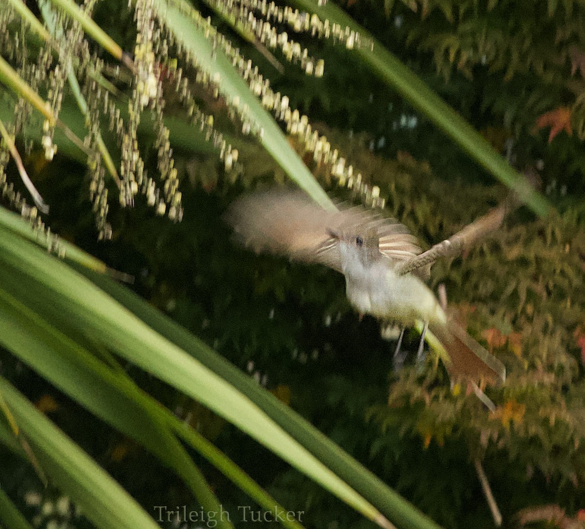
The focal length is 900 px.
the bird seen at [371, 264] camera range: 0.532 meters
